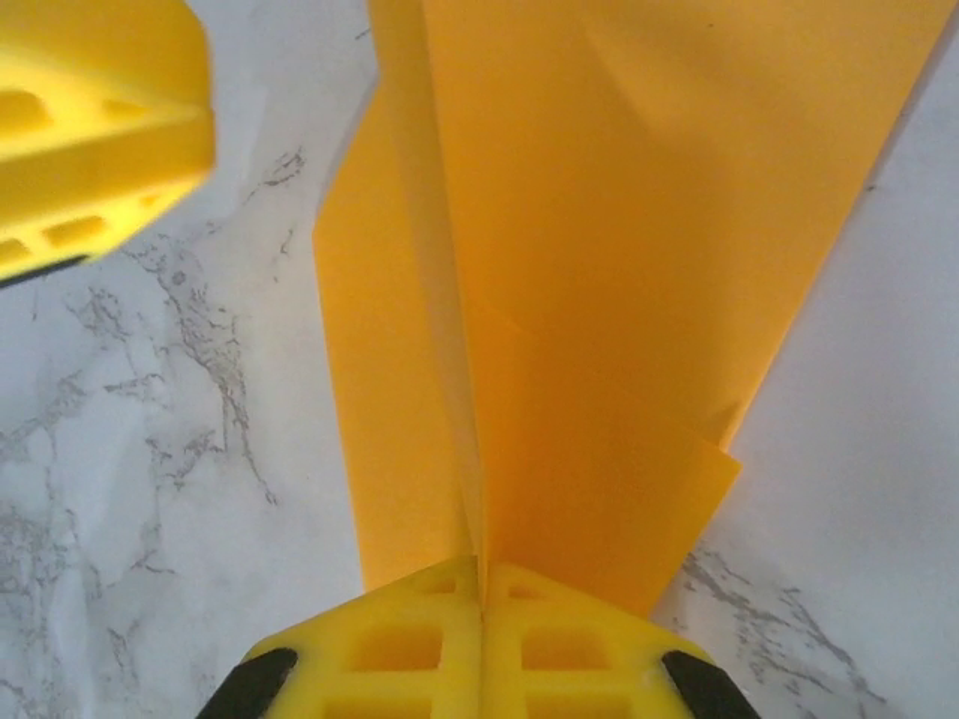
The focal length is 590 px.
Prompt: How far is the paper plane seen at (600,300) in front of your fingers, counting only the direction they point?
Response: 20 mm.

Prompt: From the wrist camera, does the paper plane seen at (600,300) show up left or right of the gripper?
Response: Right, no doubt.

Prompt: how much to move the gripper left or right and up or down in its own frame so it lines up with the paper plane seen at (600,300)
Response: You'd move 18 mm right and 42 mm up.

